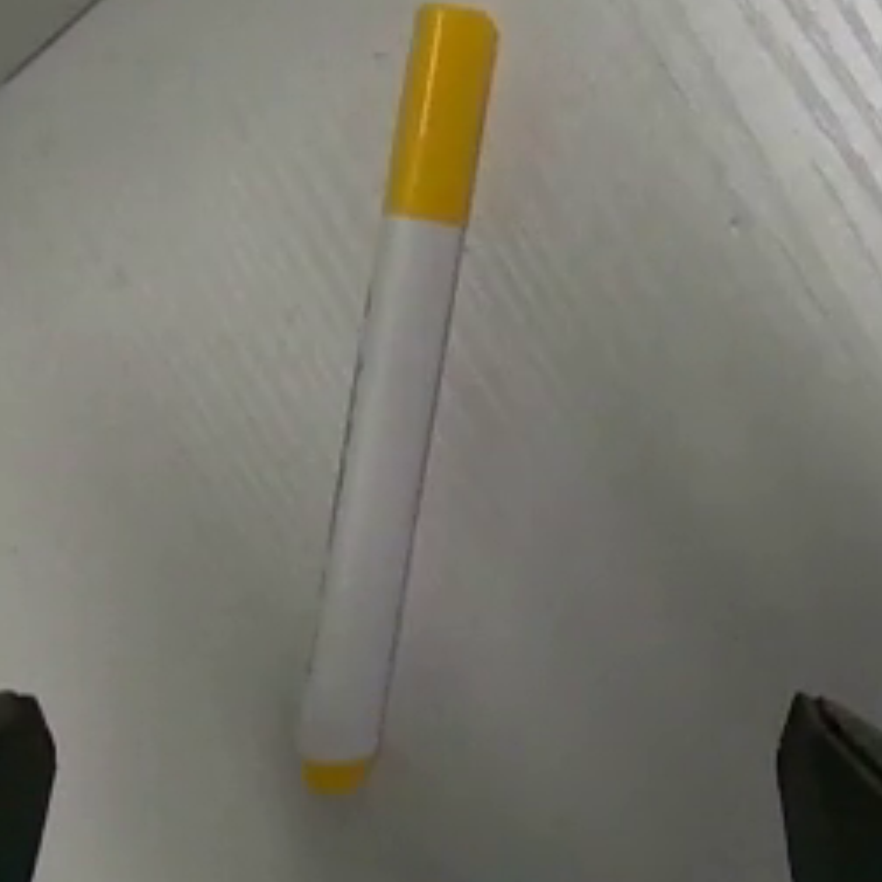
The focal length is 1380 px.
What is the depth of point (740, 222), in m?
0.198
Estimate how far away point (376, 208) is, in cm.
21.1
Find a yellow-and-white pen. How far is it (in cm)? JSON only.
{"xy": [456, 40], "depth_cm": 19.7}
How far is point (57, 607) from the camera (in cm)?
23.9
